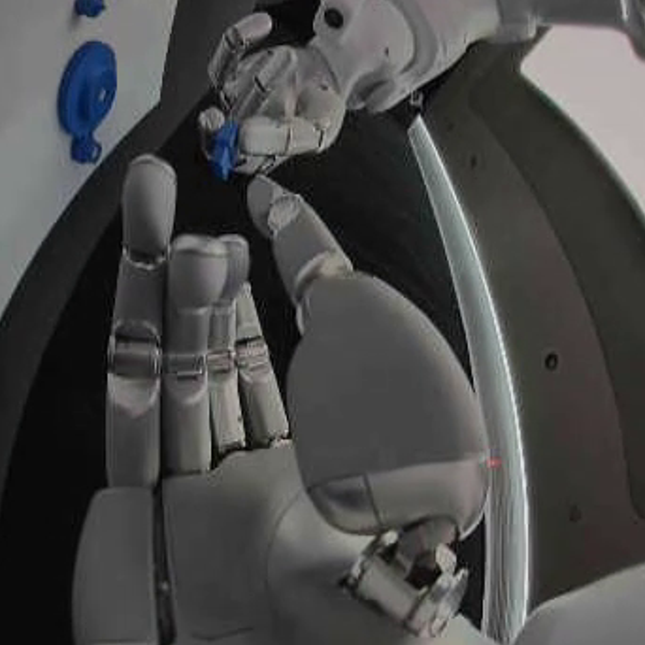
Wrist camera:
| the spot at pixel (404, 234) z distance from camera | 4.7 feet |
| which nearer the spot at pixel (140, 49) vs the spot at pixel (421, 151) | The spot at pixel (140, 49) |
| range to the spot at pixel (161, 68) | 0.6 feet |
